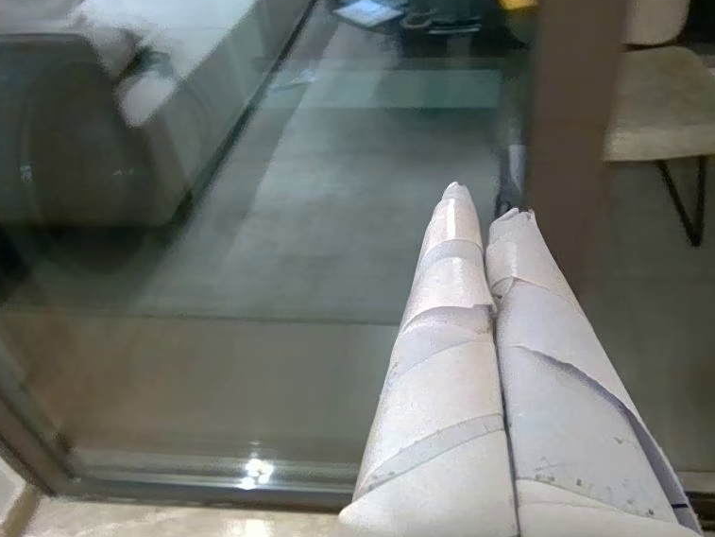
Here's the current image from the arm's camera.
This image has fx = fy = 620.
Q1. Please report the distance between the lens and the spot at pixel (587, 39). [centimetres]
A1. approx. 50.7 cm

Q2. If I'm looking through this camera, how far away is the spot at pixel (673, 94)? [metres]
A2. approx. 1.498 m

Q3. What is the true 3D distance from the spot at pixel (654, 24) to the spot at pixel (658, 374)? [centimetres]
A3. approx. 103.7 cm

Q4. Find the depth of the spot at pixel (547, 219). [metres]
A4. approx. 0.640 m

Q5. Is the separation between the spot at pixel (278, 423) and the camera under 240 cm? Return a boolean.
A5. true

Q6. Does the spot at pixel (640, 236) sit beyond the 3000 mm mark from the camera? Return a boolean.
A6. false

